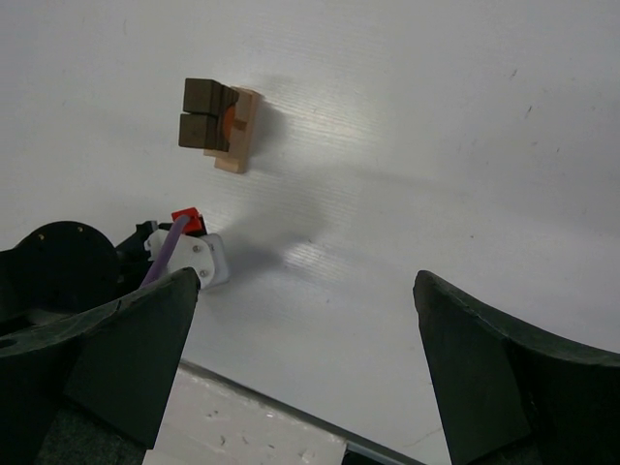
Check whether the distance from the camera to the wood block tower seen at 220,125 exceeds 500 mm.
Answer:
nope
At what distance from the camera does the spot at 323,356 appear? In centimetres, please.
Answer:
Its depth is about 42.3 cm.
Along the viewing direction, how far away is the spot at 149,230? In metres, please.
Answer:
It's roughly 0.328 m from the lens.
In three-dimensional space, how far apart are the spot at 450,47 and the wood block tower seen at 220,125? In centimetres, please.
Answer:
Estimated: 22.6 cm.
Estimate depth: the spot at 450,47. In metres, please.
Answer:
0.351 m, roughly.
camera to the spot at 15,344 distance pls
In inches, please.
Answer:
The depth is 3.0 in.
